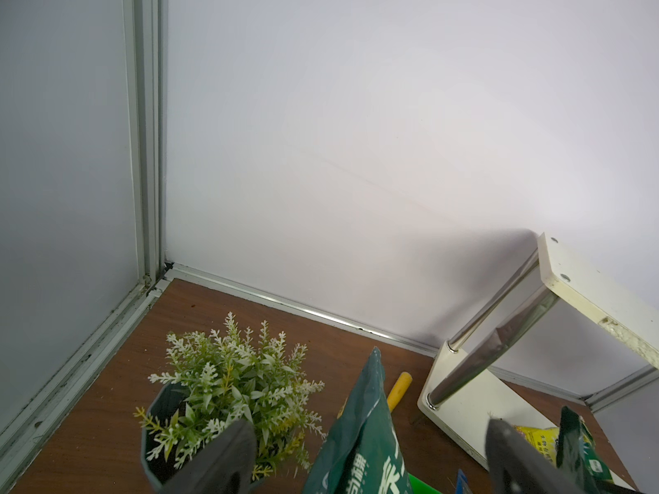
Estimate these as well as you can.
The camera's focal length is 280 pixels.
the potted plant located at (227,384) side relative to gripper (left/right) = left
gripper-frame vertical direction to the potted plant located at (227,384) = down
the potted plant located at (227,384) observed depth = 239mm
